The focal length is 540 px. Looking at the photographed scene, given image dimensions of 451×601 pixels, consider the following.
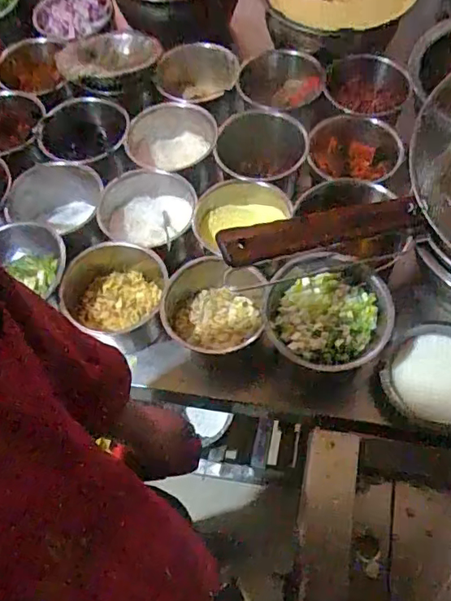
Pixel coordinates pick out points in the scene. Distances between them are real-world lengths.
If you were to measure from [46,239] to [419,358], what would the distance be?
0.577 metres

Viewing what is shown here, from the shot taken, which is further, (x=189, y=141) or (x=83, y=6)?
(x=83, y=6)

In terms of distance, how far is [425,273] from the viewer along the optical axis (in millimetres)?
833

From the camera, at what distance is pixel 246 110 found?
996mm

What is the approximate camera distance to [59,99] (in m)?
1.001

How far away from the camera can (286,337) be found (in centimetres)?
71.0

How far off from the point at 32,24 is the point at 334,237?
2.747ft

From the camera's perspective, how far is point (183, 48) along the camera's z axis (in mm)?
1008

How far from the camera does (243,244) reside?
549 mm

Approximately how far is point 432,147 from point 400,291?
8.88 inches

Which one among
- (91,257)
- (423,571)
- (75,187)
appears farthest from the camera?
(75,187)

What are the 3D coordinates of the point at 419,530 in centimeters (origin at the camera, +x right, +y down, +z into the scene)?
(26.9, 31.9, 71.8)

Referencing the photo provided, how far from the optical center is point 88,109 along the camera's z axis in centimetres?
98.2

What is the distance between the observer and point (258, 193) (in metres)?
0.861

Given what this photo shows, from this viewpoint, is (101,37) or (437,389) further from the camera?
(101,37)

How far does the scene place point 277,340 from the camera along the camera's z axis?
0.709 m

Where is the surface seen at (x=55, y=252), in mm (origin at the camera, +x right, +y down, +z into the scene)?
(-256, -71, 836)

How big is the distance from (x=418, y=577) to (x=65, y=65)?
3.311ft

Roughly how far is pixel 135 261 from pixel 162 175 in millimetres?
159

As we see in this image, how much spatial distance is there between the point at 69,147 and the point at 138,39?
0.875 feet

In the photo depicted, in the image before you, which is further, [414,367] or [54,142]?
[54,142]

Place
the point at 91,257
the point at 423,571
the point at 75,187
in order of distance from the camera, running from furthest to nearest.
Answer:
the point at 75,187 → the point at 91,257 → the point at 423,571

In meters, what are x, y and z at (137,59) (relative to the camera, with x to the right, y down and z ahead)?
(-0.162, -0.445, 1.055)
